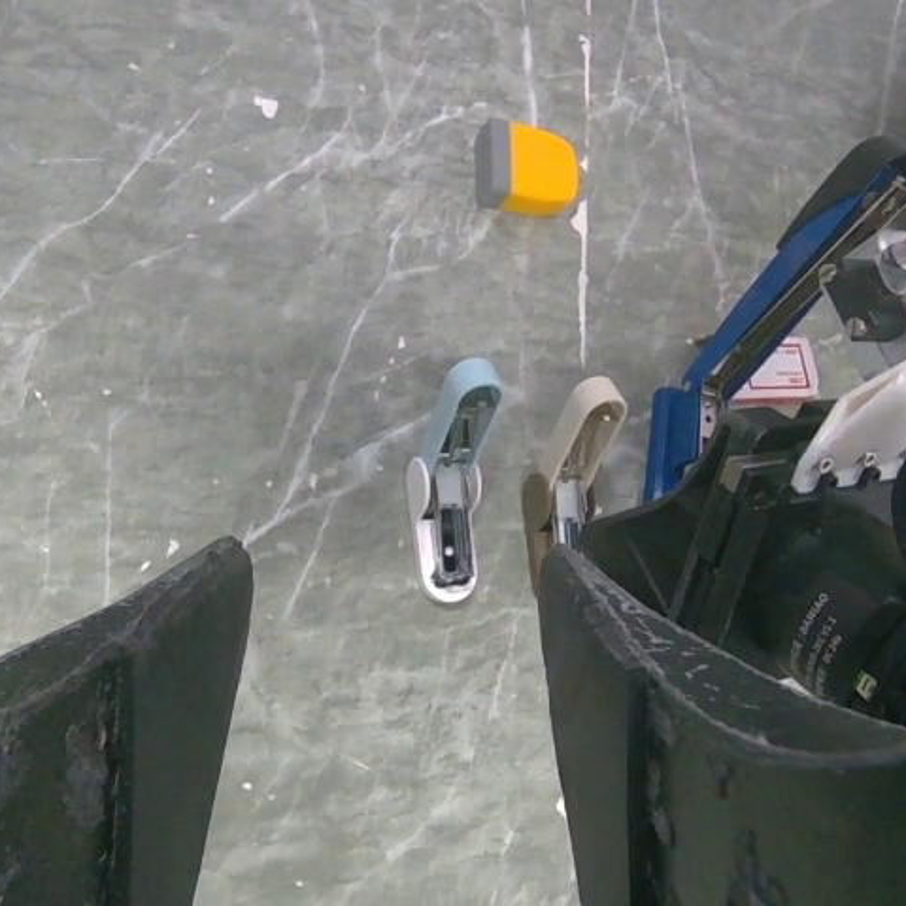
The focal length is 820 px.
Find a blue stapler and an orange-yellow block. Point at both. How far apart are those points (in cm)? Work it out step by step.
Blue stapler: at (876, 180), depth ≈ 33.5 cm
Orange-yellow block: at (525, 161), depth ≈ 42.2 cm
Gap in the image plane ≈ 14.1 cm
Depth gap = 42.2 - 33.5 = 8.7 cm
Total distance = √(gap in the image plane² + depth gap²) = √(14.1² + 8.7²) = 16.6 cm
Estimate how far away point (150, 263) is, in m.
0.364
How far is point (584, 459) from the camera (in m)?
0.377
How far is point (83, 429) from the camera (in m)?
0.339
